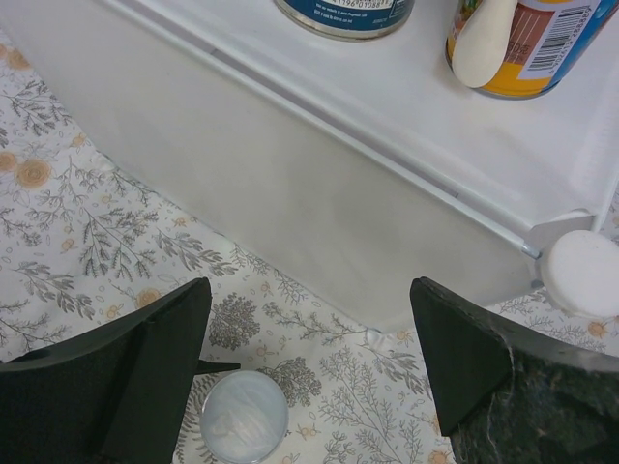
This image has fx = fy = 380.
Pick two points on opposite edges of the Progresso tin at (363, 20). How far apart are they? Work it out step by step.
Real span ≈ 6.0 cm
Endpoints: (294, 20), (405, 20)
Apparent span = 405 − 294 = 111 px
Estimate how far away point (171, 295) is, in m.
0.120
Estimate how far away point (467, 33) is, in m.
0.164
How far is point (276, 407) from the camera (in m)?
0.338
